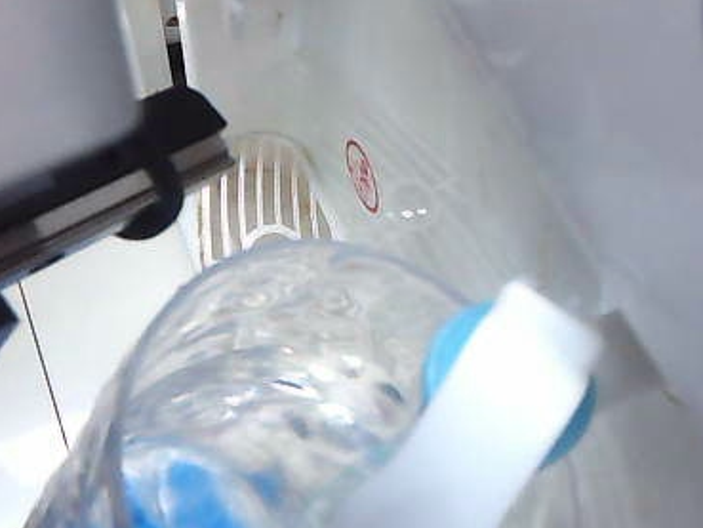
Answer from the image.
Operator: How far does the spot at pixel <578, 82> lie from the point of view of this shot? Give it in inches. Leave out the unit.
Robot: 3.2
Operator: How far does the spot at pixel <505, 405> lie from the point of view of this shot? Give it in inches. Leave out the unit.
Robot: 3.9
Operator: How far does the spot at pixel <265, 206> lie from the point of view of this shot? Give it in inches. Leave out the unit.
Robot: 13.9
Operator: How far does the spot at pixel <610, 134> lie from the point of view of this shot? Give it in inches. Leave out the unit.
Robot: 3.1
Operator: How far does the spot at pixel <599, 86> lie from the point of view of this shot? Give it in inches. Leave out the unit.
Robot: 3.1
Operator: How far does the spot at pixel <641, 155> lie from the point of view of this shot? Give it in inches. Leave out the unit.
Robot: 3.0
